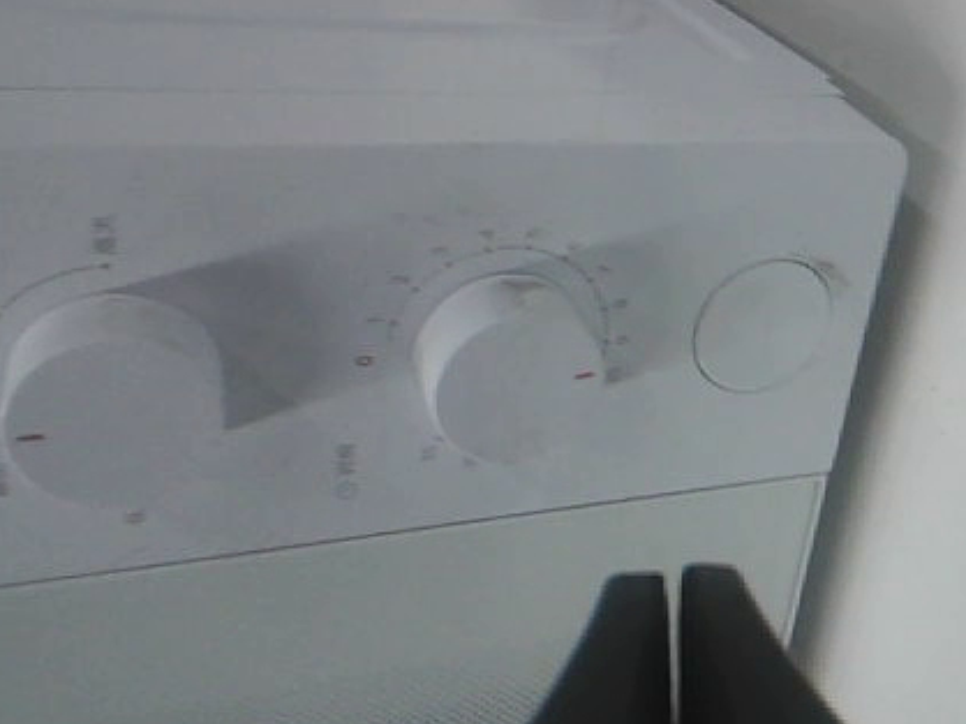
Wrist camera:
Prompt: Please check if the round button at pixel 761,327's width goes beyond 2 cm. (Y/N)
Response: Y

